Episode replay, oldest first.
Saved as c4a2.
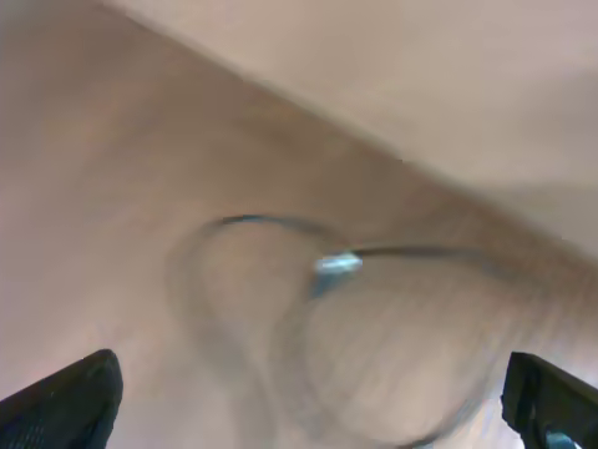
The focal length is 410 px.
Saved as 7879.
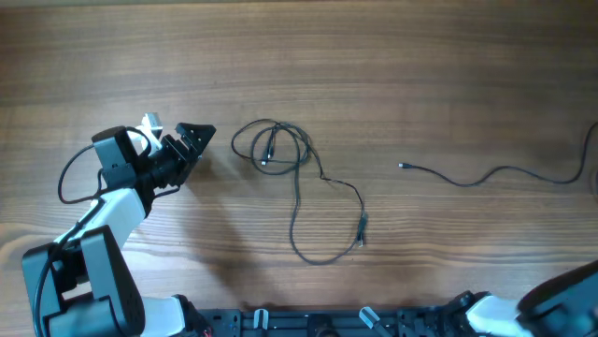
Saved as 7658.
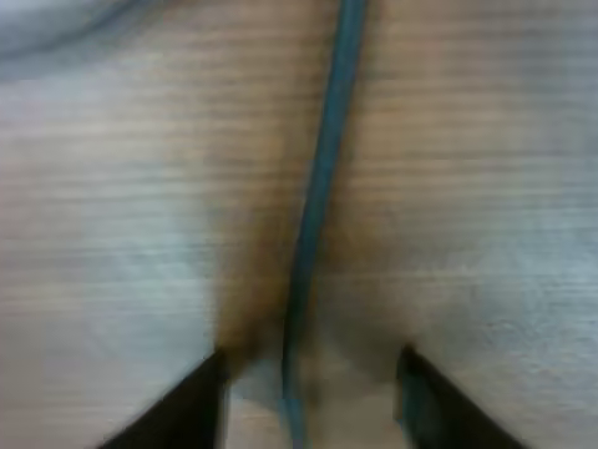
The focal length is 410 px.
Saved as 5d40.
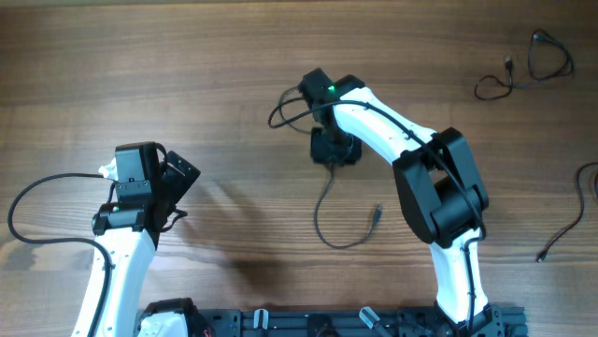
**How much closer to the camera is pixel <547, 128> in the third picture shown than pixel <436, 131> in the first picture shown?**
8.6 inches.

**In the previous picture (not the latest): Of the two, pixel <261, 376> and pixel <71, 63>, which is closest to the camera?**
Pixel <71, 63>.

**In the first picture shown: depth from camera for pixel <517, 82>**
8.7 inches.

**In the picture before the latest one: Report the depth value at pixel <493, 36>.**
2.4 inches.

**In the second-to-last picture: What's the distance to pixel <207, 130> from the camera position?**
2.7 inches.

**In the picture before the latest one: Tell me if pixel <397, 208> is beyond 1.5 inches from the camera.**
Yep.

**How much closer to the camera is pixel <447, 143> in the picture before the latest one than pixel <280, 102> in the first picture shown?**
11.9 inches.

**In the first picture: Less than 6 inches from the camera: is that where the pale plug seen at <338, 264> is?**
Nope.

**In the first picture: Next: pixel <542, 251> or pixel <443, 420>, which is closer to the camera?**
Pixel <443, 420>.

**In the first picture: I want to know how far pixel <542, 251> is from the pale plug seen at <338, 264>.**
5.9 inches.

